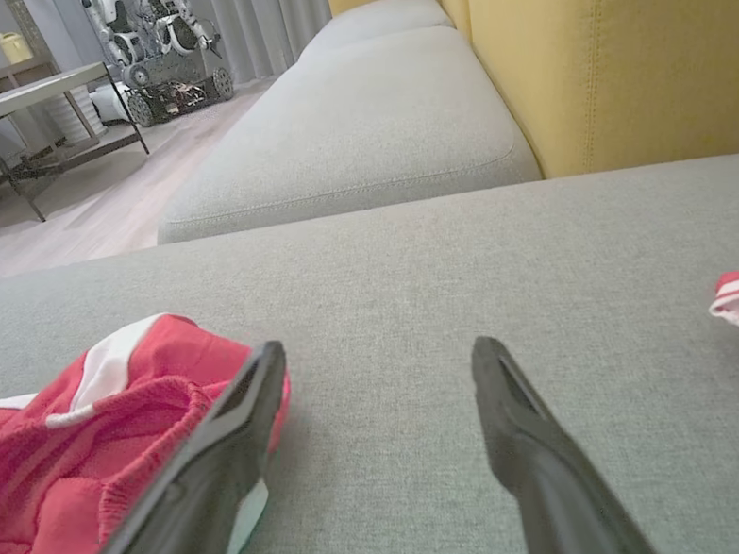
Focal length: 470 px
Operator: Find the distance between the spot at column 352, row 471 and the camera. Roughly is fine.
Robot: 21 cm
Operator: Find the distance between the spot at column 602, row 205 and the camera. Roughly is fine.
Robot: 36 cm
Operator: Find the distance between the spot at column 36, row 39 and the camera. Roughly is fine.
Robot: 289 cm
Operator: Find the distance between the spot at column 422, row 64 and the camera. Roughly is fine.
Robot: 99 cm
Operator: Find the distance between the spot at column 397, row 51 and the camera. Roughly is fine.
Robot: 116 cm
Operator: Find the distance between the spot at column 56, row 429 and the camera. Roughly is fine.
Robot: 20 cm
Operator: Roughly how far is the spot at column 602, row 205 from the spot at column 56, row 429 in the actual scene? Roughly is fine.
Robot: 38 cm
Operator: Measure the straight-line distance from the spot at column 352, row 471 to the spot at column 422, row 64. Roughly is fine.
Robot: 95 cm
